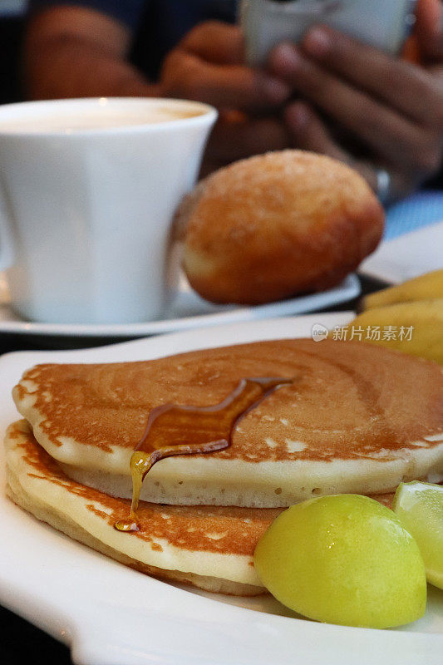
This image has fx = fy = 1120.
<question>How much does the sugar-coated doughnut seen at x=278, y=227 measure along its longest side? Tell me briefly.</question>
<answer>76 mm.</answer>
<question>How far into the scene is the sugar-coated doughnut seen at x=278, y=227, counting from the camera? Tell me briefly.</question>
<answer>Maybe 420 mm.</answer>
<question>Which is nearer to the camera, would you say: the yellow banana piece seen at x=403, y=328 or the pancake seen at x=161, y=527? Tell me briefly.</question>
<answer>The pancake, by the look of it.</answer>
